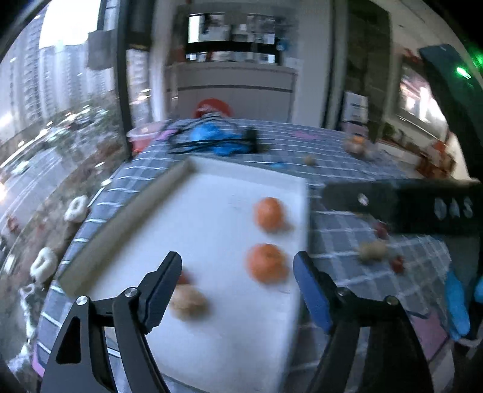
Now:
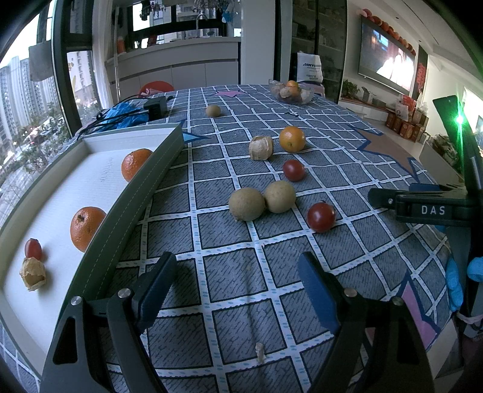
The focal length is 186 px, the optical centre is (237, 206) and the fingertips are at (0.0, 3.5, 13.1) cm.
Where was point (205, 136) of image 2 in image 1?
[313, 186]
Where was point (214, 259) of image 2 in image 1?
[356, 286]
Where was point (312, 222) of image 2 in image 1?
[394, 266]
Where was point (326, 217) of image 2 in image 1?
[400, 263]
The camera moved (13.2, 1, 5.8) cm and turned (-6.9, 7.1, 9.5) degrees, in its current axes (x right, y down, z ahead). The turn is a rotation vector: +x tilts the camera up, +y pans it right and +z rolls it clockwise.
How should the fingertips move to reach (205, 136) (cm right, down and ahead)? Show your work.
Same point in image 1: (313, 186)
Lens distortion: too large to triangulate
Depth by eye: about 25.4 cm
Right of the camera: about -4.6 cm
Down from the camera: about -10.1 cm
From the fingertips = (right, down, depth) - fingertips = (-4.6, -10.1, 25.4) - (0.0, 3.5, 13.1) = (-4.6, -13.6, 12.3) cm
Between the fingers? no
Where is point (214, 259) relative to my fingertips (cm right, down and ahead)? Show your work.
Same point in image 1: (356, 286)
Lens distortion: too large to triangulate
Depth by eye: about 12.2 cm
Right of the camera = (x - centre x) * depth / focal length = (214 - 237) * 12.2 / 186 = -1.5 cm
Down from the camera = (y - centre y) * depth / focal length = (259 - 206) * 12.2 / 186 = 3.5 cm
From the fingertips = (right, down, depth) - fingertips = (-1.5, 3.5, 12.2) - (0.0, 3.5, 13.1) = (-1.5, 0.0, -0.9) cm
Between the fingers? yes
